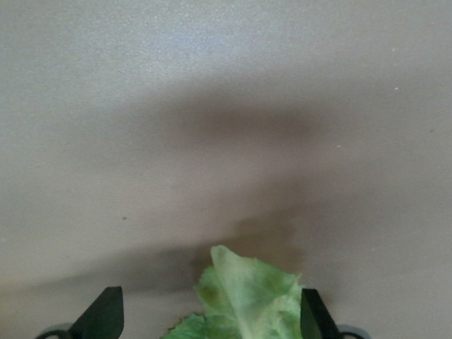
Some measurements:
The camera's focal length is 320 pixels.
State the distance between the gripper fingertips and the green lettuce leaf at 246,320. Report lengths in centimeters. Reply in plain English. Something like 2 cm.
